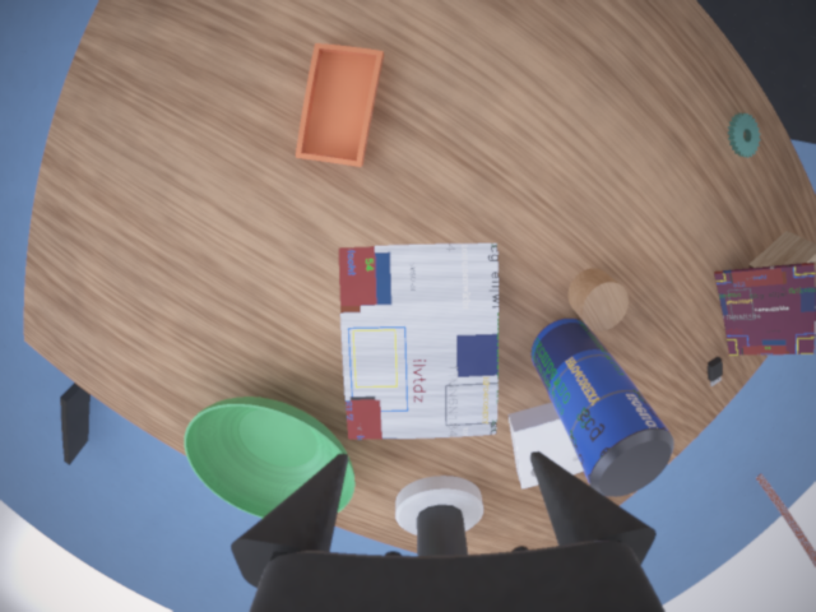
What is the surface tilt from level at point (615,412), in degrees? 90 degrees
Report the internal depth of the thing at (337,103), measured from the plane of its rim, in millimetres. 10mm
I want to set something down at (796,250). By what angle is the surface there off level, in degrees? 90 degrees
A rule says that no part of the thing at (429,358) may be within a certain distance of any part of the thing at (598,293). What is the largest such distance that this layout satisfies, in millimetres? 57mm
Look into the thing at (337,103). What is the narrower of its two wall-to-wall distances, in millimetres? 35mm
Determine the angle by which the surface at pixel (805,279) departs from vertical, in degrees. 42 degrees
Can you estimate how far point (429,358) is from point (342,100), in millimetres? 179mm
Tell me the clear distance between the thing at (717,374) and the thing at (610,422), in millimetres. 149mm
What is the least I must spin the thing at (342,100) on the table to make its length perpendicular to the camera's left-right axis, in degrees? 12 degrees
